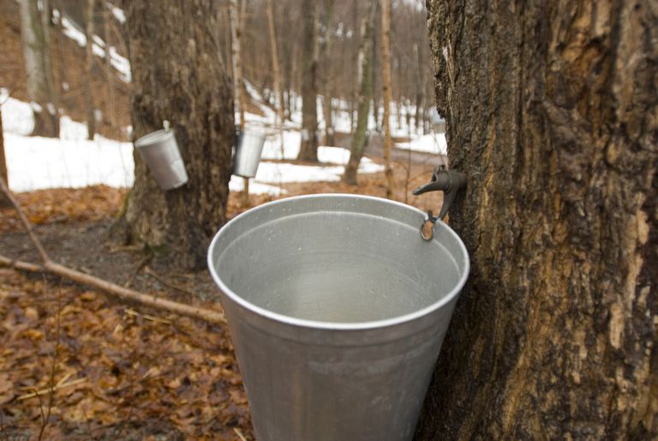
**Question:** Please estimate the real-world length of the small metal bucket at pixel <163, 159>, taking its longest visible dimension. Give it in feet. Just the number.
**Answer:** 1.0

